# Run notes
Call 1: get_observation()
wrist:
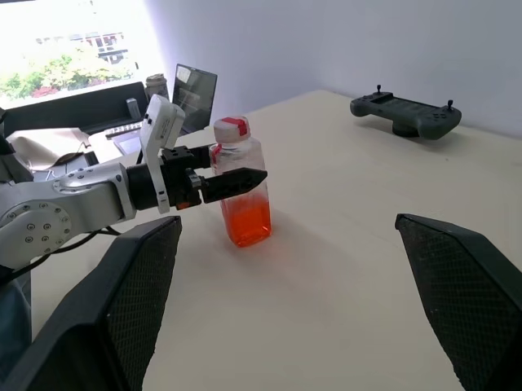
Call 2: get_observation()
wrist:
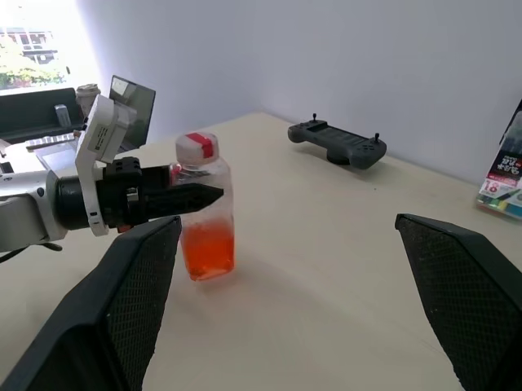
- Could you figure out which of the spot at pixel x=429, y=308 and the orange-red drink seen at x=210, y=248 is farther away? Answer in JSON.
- {"result": "orange-red drink seen at x=210, y=248"}
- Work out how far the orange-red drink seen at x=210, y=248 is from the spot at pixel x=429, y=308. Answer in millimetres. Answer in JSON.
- {"result_mm": 292}
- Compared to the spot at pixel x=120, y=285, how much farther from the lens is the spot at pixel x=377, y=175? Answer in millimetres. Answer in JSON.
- {"result_mm": 561}
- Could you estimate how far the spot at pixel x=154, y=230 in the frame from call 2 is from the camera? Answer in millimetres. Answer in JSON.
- {"result_mm": 83}
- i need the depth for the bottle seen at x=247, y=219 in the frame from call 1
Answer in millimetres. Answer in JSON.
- {"result_mm": 397}
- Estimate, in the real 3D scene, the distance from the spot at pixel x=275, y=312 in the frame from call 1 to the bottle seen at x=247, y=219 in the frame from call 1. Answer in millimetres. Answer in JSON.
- {"result_mm": 119}
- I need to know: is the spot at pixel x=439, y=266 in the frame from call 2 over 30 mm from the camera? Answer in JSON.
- {"result": true}
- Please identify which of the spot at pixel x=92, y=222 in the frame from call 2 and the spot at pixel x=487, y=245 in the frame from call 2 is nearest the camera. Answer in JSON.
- {"result": "spot at pixel x=487, y=245 in the frame from call 2"}
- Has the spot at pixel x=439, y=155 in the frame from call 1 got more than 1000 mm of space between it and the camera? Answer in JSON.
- {"result": false}
